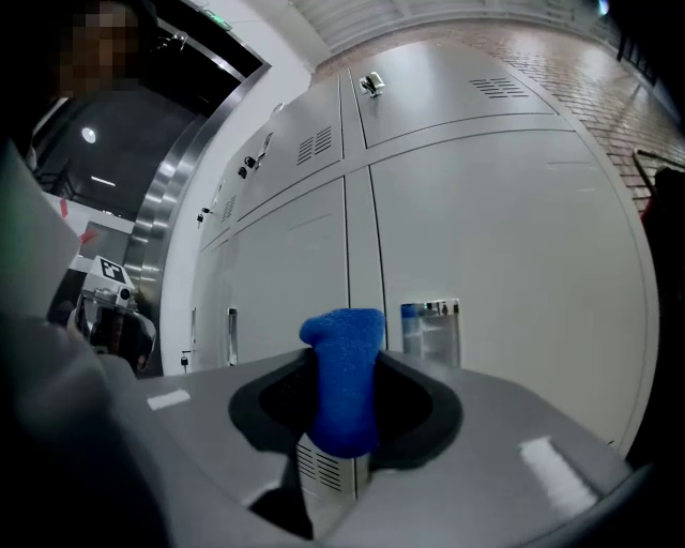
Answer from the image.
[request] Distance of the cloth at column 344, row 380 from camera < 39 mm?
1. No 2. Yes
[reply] 1. No
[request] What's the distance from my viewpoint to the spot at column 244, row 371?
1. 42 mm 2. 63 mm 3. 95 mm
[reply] 2. 63 mm
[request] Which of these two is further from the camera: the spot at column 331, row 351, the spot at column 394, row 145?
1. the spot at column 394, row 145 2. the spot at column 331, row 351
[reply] 1. the spot at column 394, row 145
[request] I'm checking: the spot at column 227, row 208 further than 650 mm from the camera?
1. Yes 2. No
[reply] 2. No
